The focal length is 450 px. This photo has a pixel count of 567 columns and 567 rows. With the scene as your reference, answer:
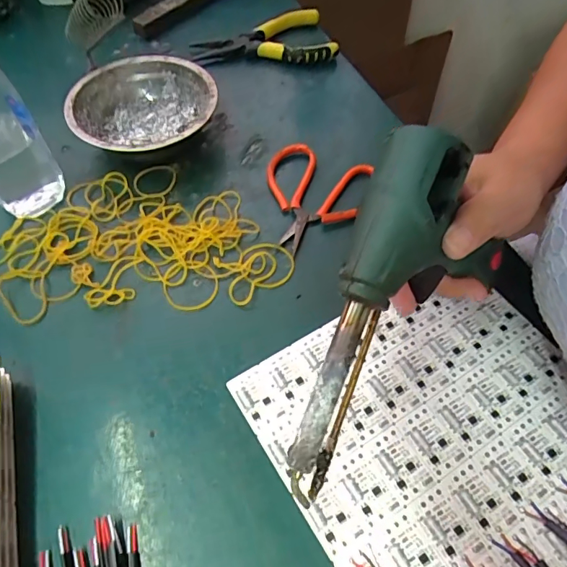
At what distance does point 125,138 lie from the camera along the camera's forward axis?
39.4 cm

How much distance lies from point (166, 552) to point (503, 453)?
203 mm

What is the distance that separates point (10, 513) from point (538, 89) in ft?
1.428

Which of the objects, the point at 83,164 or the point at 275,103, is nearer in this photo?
the point at 83,164

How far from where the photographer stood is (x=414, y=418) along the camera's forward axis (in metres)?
0.279

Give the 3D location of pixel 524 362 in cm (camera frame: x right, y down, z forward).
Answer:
(16.1, 5.3, 29.9)

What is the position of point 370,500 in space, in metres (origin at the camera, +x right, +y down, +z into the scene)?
(0.050, 0.125, 0.254)

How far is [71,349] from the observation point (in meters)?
0.311

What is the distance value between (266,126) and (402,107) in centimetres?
60.6

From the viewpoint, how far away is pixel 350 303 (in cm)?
21.6

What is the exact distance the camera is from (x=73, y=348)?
31.2cm

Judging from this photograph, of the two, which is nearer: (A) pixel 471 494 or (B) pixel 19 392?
(A) pixel 471 494

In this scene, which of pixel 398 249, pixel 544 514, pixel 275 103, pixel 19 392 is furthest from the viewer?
pixel 275 103

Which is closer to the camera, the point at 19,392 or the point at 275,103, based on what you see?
the point at 19,392

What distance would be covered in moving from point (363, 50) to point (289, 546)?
2.696 ft

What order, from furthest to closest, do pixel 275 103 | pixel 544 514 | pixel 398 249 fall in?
pixel 275 103, pixel 544 514, pixel 398 249

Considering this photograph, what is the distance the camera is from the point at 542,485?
0.258 metres

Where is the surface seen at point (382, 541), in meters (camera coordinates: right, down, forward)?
(0.054, 0.142, 0.242)

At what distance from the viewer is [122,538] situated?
24.3 centimetres

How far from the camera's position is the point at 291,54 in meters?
0.454

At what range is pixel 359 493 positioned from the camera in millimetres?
255

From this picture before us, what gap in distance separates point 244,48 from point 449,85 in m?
0.692

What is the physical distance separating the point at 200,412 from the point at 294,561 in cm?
10.1
